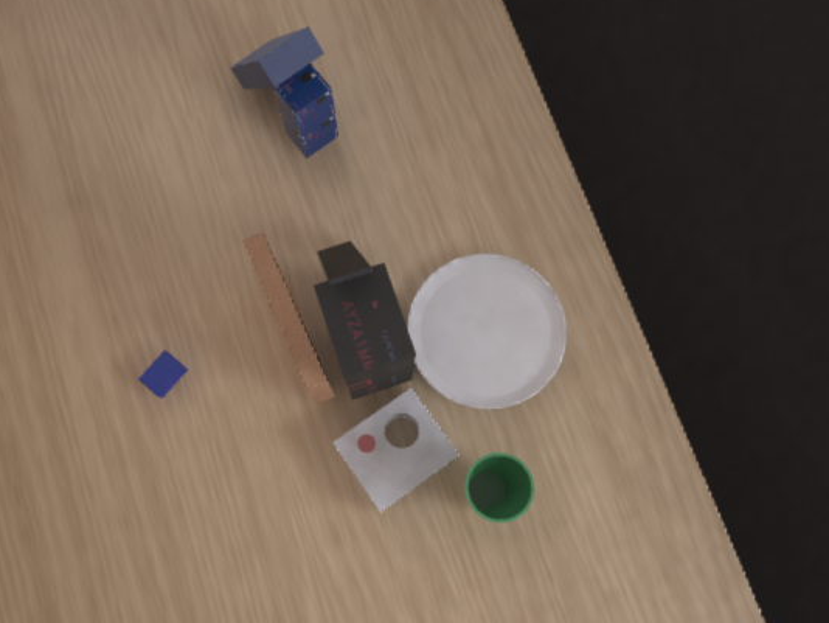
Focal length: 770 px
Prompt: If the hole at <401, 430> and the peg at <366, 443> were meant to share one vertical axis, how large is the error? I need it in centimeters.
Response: 3.9

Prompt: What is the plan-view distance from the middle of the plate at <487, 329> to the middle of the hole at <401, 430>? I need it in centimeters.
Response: 14.7

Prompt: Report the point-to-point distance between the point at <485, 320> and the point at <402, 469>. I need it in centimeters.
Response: 19.3

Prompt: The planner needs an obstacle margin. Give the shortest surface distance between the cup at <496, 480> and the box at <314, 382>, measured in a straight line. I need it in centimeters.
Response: 15.9

